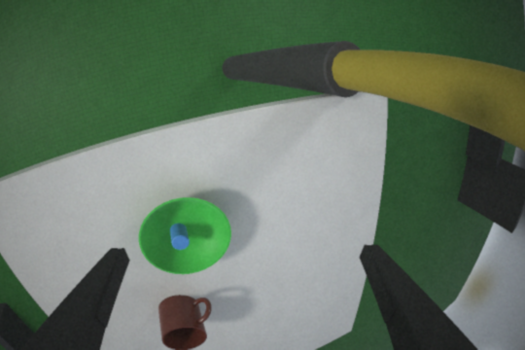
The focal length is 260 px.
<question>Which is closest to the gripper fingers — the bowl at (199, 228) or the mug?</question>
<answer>It's the bowl that's closer.</answer>
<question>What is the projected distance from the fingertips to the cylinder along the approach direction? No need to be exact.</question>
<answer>Around 7 in to go.</answer>
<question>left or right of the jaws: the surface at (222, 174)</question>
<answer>Going by the photo, left.</answer>
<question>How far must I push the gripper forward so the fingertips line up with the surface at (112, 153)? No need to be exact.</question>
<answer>It's 9 in.</answer>
